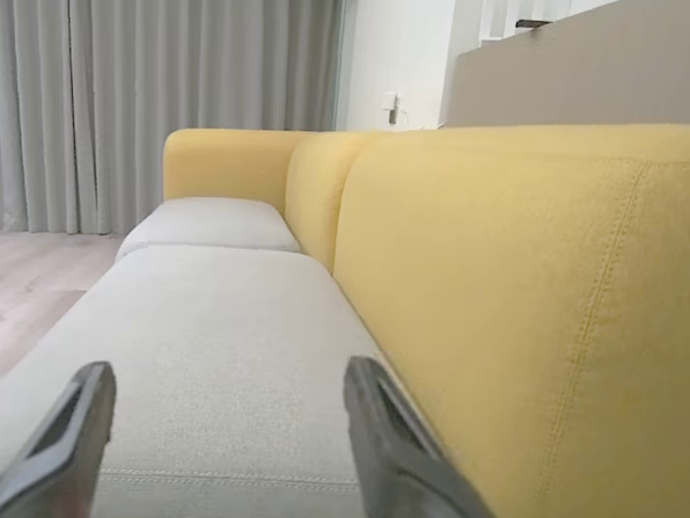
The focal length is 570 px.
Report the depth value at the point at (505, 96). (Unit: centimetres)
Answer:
144.9 cm.
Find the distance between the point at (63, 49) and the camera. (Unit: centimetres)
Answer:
323.8 cm.
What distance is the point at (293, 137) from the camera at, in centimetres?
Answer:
278.1 cm.
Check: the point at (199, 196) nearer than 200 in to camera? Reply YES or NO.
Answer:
YES.
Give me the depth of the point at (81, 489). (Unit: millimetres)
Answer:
79 mm.
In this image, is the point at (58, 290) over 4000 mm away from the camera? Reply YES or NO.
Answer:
NO.
